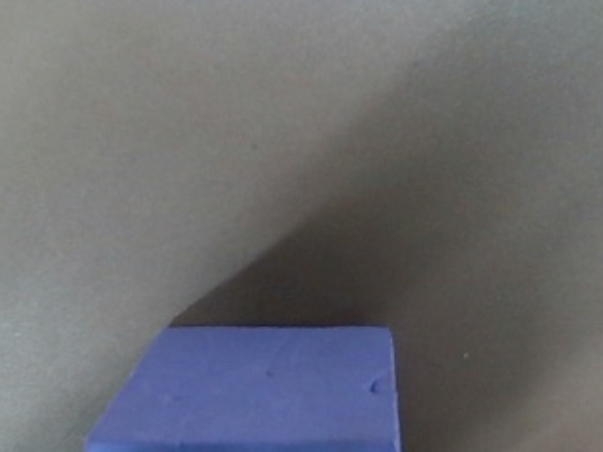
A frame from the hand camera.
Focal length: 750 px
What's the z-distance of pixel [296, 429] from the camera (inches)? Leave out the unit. 5.7
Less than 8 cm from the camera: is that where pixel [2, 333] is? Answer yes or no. no
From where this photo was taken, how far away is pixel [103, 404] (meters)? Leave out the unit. 0.204
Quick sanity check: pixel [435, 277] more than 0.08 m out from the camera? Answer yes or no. yes
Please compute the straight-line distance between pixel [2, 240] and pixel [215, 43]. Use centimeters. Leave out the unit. 7.4
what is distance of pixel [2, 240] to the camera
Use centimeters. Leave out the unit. 19.6
